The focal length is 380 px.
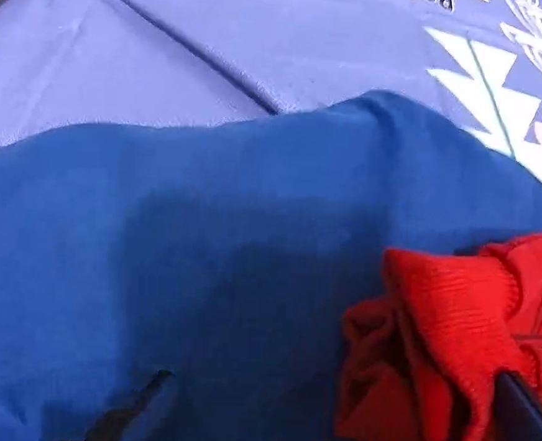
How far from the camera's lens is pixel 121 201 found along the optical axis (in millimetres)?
133

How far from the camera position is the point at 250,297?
0.128 metres

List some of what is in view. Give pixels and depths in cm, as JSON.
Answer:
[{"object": "blue garment", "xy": [137, 268], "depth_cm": 12.3}, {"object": "purple patterned sheet", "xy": [273, 37], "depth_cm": 22.1}]

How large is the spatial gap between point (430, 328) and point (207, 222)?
0.271ft

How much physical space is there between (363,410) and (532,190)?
14.1cm

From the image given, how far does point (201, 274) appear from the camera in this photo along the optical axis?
0.127m

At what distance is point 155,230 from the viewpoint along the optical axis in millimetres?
130

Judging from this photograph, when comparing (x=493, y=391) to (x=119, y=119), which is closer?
(x=493, y=391)

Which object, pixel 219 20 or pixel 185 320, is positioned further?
pixel 219 20

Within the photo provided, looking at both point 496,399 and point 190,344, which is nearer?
point 496,399

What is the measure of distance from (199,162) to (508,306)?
127 millimetres

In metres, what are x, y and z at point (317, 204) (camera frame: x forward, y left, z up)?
(0.147, -0.018, 0.006)

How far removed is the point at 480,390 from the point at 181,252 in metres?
0.104

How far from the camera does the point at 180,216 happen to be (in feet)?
0.441

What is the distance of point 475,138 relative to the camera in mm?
165

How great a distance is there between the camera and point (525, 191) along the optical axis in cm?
15.8

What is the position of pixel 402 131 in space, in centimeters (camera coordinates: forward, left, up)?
(16.2, -5.8, 4.1)

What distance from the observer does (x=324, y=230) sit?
0.142 meters
